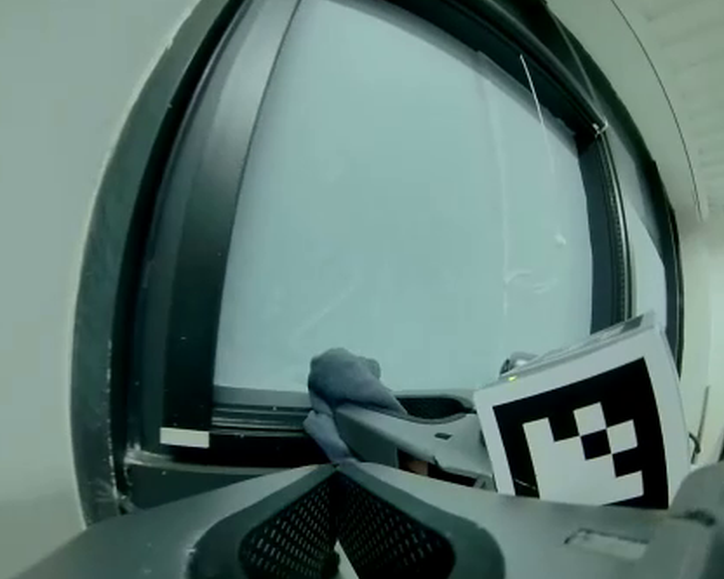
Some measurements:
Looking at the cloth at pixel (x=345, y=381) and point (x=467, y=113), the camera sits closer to the cloth at pixel (x=345, y=381).
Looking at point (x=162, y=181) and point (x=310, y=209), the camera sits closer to point (x=162, y=181).
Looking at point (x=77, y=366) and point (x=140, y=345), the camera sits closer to point (x=77, y=366).
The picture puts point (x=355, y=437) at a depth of sixteen centimetres.
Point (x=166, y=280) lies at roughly fifteen centimetres from the camera.
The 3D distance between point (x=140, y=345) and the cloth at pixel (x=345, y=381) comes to fifteen centimetres.
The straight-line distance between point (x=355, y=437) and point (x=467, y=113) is fifty-three centimetres.
